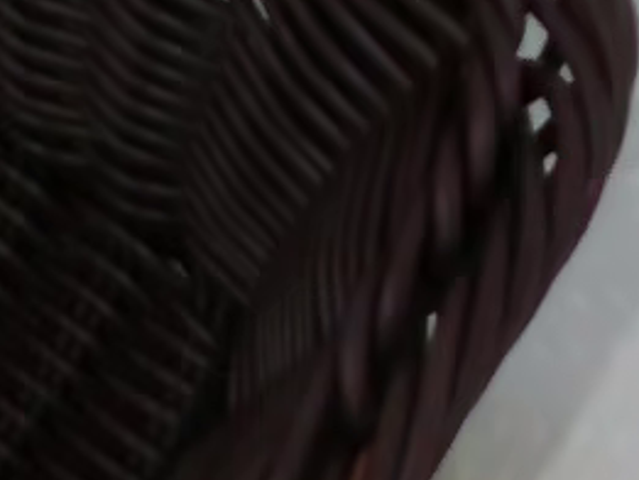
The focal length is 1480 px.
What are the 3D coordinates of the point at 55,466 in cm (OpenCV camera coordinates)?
(-4.2, 3.6, 23.1)

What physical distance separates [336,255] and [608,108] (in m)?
0.042

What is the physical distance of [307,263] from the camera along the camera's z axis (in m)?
0.194

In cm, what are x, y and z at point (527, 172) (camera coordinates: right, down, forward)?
(2.0, -0.6, 14.9)

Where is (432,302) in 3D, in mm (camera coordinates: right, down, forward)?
(11, 6, 146)

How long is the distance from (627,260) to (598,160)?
0.315 ft

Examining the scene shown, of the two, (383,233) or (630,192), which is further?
(630,192)

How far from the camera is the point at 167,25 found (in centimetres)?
20.9

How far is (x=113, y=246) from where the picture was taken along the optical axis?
0.243 meters

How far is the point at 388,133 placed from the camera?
0.578 feet

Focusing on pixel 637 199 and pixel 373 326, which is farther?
pixel 637 199

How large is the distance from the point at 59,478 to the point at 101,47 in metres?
0.067

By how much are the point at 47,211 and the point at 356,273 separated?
0.287 ft

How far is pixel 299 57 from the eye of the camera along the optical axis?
0.188m

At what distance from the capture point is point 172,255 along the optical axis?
0.797ft

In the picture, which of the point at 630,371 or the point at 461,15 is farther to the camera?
the point at 630,371

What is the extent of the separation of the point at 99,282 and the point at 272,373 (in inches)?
1.84

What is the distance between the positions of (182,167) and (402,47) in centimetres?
6.7

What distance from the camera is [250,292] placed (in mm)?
231

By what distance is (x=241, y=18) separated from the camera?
0.648ft

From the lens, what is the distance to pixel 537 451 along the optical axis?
234 millimetres
